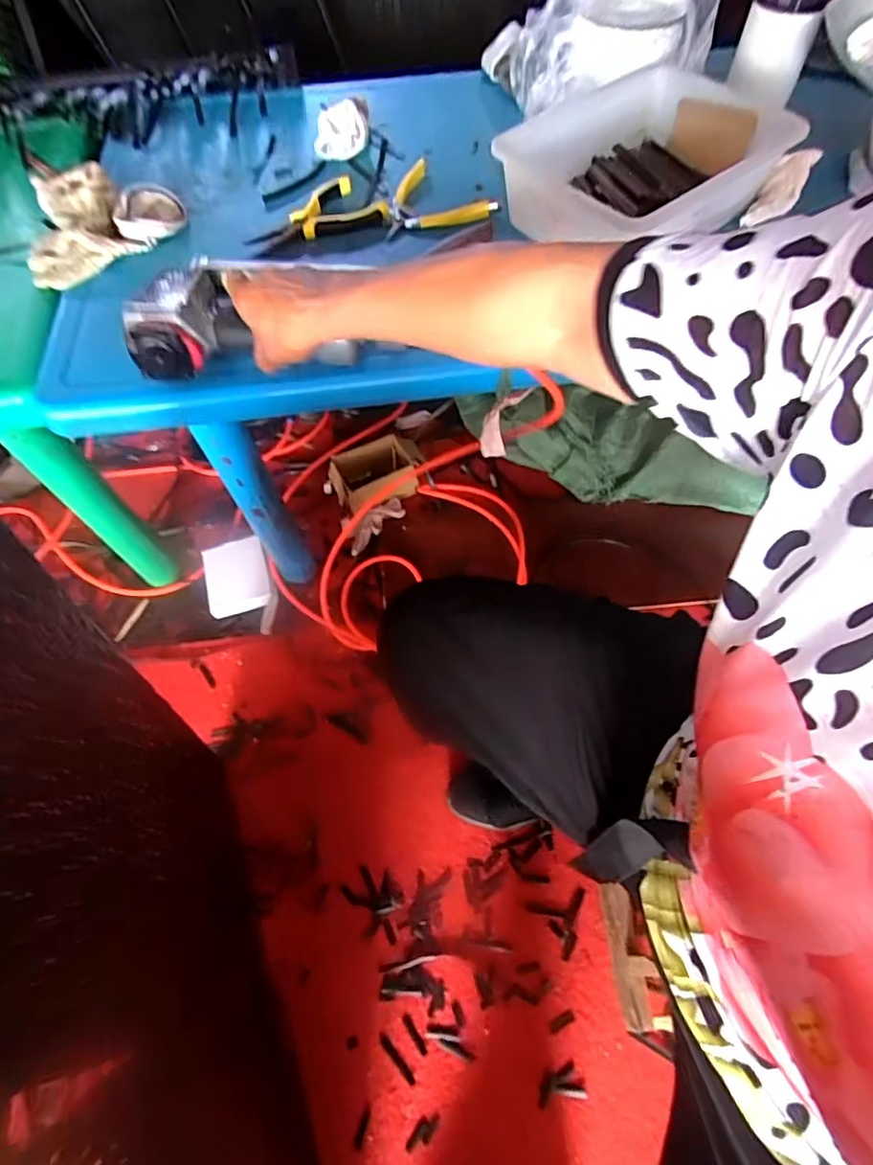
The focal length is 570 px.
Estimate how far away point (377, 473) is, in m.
1.01
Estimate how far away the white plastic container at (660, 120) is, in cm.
61.1
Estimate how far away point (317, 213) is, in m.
0.64
